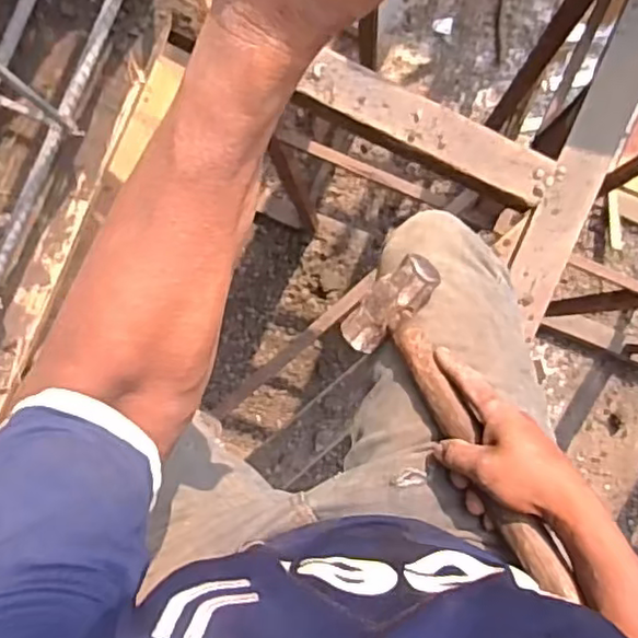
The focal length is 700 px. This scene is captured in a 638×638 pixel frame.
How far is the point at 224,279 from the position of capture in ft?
1.135

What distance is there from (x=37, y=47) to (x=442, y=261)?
1.418ft

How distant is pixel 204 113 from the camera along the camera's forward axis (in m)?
0.303

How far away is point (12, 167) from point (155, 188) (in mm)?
450

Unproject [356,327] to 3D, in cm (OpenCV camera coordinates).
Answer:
(3.7, 1.1, 63.6)

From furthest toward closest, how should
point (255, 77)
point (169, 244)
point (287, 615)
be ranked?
point (169, 244), point (255, 77), point (287, 615)

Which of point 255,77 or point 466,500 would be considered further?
point 466,500

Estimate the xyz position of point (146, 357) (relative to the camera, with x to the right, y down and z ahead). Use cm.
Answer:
(-8.1, 2.0, 34.2)

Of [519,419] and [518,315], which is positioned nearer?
[519,419]

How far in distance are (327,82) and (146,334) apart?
443 millimetres

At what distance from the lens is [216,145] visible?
0.306 meters

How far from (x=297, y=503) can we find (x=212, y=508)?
0.249 ft

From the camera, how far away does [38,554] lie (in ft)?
0.868

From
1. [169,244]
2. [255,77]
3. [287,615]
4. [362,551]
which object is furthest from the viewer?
[362,551]

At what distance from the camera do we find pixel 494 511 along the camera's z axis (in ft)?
1.733

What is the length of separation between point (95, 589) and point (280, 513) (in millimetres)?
314

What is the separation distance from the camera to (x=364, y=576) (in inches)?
14.07

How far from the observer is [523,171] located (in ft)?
2.255

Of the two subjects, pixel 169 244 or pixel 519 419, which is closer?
pixel 169 244

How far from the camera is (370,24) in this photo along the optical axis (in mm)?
2724

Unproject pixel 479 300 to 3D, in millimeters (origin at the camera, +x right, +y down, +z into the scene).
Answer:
(150, -15, 635)

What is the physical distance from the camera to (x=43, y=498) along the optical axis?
0.924ft

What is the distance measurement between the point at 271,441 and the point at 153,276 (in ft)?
4.878
